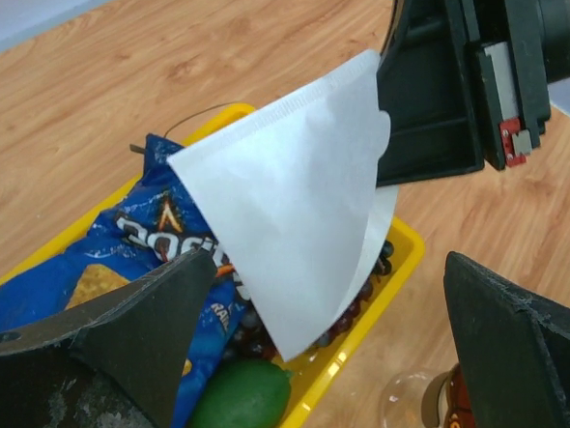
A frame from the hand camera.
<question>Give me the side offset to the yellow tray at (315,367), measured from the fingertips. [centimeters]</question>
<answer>0.9 centimeters to the left</answer>
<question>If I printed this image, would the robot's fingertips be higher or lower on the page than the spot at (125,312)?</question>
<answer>higher</answer>
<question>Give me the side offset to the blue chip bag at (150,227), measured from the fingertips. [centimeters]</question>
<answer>13.7 centimeters to the left</answer>
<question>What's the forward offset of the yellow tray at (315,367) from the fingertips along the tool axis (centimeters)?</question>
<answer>3.8 centimeters</answer>
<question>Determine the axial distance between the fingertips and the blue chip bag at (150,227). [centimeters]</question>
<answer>11.4 centimeters</answer>
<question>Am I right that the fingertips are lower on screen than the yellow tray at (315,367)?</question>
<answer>no</answer>
